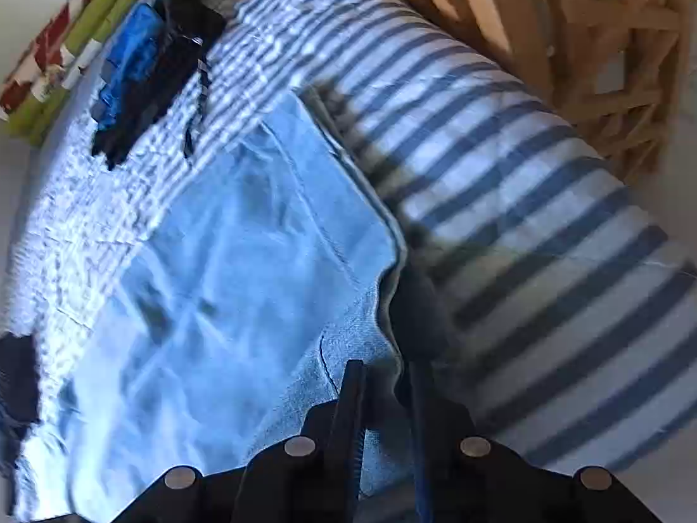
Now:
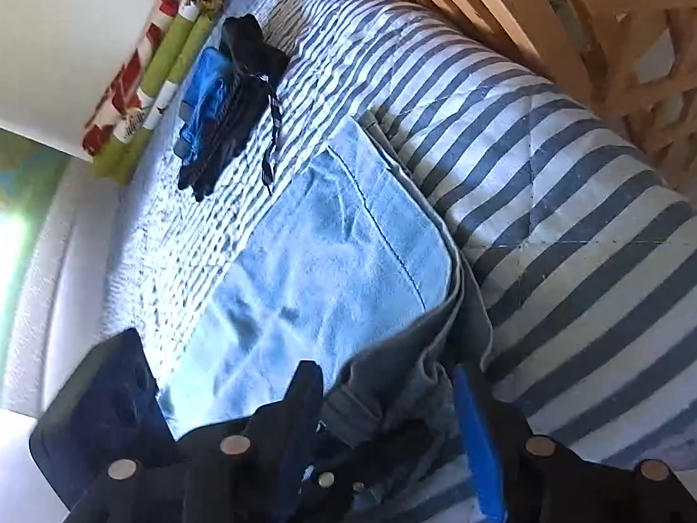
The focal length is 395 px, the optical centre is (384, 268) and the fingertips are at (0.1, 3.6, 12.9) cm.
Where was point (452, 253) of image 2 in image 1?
[401, 254]
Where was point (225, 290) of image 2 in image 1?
[134, 273]
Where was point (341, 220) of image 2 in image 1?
[273, 205]
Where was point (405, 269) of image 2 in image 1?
[346, 267]
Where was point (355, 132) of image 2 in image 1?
[295, 108]
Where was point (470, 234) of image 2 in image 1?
[426, 234]
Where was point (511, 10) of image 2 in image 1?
[495, 0]
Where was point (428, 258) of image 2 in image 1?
[373, 258]
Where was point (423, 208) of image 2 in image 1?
[370, 201]
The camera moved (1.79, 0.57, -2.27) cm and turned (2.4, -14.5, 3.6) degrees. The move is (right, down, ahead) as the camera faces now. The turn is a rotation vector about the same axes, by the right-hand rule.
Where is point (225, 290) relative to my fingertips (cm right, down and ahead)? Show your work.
Same point in image 1: (134, 273)
Lens distortion: too large to triangulate
Depth by eye ≈ 32.8 cm
Right of the camera ≈ -14.0 cm
Down from the camera ≈ 1.9 cm
From the fingertips = (right, down, depth) - fingertips = (-14.0, 1.9, 32.8) - (0.1, 3.6, 12.9) = (-14.1, -1.7, 19.9) cm
Between the fingers? no
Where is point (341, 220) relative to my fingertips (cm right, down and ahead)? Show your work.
Same point in image 1: (273, 205)
Lens distortion: too large to triangulate
Depth by eye ≈ 23.6 cm
Right of the camera = (x - centre x) × depth / focal length = (341 - 384) × 23.6 / 395 = -2.6 cm
Down from the camera = (y - centre y) × depth / focal length = (220 - 268) × 23.6 / 395 = -2.9 cm
From the fingertips = (right, down, depth) - fingertips = (-2.6, -2.9, 23.6) - (0.1, 3.6, 12.9) = (-2.7, -6.5, 10.7) cm
Between the fingers? no
